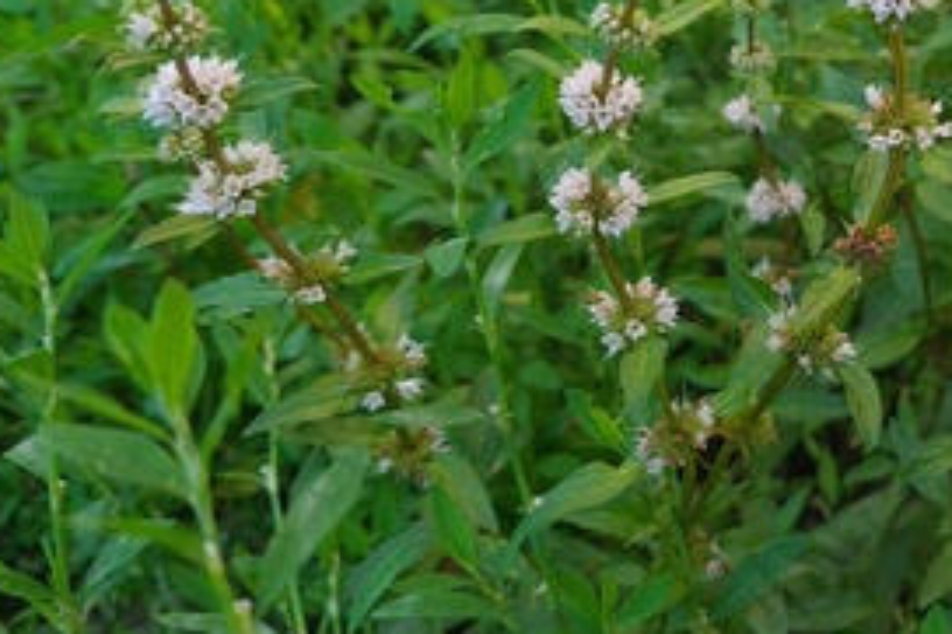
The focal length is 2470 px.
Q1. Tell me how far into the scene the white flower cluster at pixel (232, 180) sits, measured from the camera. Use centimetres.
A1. Relative to the camera, the white flower cluster at pixel (232, 180) sits at a depth of 45.8 centimetres.

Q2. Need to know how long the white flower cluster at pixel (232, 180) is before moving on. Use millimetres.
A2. At its longest, the white flower cluster at pixel (232, 180) measures roughly 21 millimetres.

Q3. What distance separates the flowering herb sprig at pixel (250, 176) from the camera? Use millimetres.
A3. The flowering herb sprig at pixel (250, 176) lies at roughly 461 millimetres from the camera.

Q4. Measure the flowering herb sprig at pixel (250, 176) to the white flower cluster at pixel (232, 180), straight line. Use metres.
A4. A string stretched from the flowering herb sprig at pixel (250, 176) to the white flower cluster at pixel (232, 180) would measure 0.004 metres.

